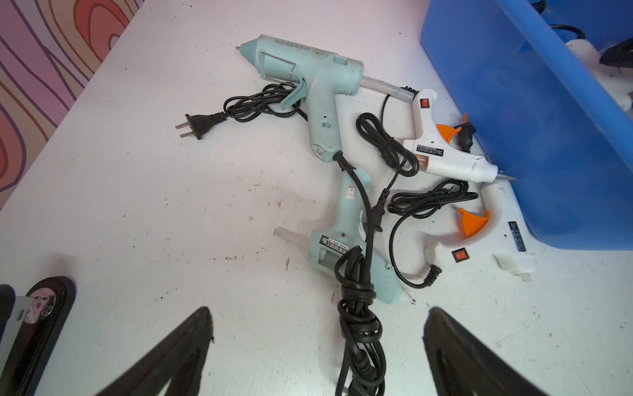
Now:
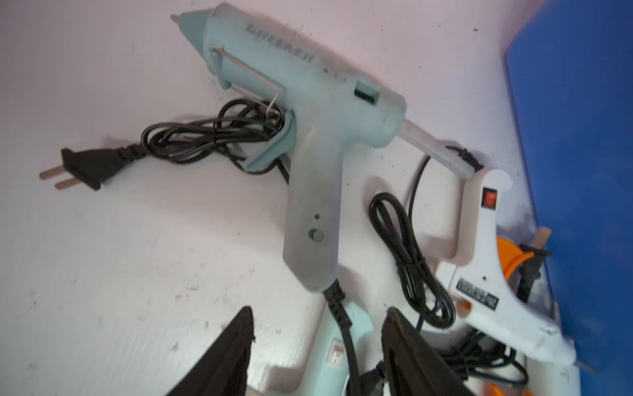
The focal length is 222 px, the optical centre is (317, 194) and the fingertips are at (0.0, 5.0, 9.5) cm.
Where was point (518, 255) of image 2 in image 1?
[452, 130]
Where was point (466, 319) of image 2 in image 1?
[427, 167]
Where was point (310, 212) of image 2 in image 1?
[321, 115]
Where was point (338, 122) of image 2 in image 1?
[328, 75]
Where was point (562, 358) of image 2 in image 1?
[490, 172]
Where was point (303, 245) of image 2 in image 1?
[320, 129]
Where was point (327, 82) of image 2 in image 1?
[318, 58]
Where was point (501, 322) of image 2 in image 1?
[448, 162]
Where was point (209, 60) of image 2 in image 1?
[257, 61]
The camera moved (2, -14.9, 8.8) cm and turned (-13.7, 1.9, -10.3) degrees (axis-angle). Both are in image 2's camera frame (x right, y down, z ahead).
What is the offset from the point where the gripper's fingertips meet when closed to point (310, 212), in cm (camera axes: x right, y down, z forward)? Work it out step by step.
In image 1: (321, 115)
Lens distortion: small, but non-square pixels can throw off triangulation
Estimated depth: about 13.7 cm
Right of the camera = (x - centre x) * depth / focal length = (310 - 317) * 13.7 / 222 = -0.4 cm
Down from the camera = (y - centre y) * depth / focal length = (212 - 194) * 13.7 / 222 = 1.1 cm
From the fingertips = (right, down, depth) - fingertips = (-0.4, 1.1, 13.7) - (0.0, 5.0, 9.5) = (-0.4, -3.9, 4.2) cm
Between the fingers? no
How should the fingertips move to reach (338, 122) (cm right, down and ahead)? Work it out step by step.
In image 1: (328, 75)
Lens distortion: small, but non-square pixels can throw off triangulation
Estimated depth: about 14.2 cm
Right of the camera: about 1.3 cm
Down from the camera: about -4.3 cm
From the fingertips = (right, down, depth) - fingertips = (1.3, -4.3, 14.2) - (0.0, 5.0, 9.5) = (1.3, -9.3, 4.7) cm
Between the fingers? no
